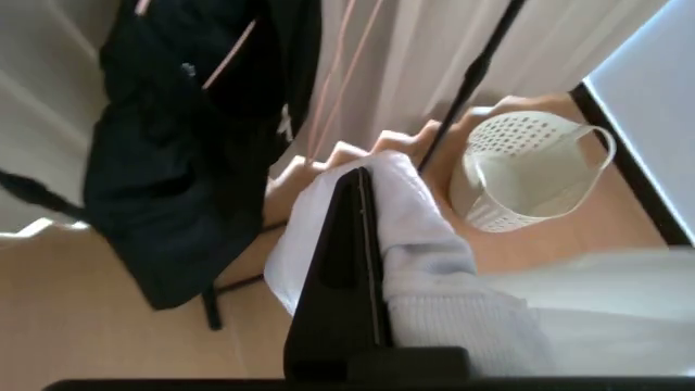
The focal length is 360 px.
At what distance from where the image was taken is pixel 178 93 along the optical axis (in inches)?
13.82

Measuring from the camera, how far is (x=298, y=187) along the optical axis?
4.625 ft

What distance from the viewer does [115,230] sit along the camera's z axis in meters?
0.382

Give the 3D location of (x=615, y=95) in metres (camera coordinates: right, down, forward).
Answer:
(1.102, -0.407, 1.431)

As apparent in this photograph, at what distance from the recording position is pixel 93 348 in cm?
116.1

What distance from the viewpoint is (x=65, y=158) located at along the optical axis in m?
0.920

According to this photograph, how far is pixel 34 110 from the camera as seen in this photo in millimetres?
751

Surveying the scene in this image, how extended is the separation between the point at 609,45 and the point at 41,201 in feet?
5.749

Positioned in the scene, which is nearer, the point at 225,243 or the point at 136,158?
the point at 136,158

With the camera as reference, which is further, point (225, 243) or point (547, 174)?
point (547, 174)

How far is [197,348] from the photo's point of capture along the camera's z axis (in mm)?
1179

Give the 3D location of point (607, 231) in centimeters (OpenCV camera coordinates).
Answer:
(103.6, 14.5, 138.3)

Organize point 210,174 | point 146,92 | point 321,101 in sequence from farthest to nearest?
point 321,101 → point 210,174 → point 146,92

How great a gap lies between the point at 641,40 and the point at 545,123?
1.615 feet

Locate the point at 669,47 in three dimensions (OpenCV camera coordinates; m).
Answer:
(1.106, -0.502, 1.199)

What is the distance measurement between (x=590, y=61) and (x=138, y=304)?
1.932 meters

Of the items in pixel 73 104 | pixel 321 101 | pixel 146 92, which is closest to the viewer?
pixel 146 92

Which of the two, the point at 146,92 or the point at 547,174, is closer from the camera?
the point at 146,92

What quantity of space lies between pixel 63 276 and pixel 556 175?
5.868ft

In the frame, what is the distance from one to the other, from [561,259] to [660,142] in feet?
1.842

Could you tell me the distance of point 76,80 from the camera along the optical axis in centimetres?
70.9

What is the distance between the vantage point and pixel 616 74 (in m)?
1.401

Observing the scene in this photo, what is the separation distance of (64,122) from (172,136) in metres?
0.649
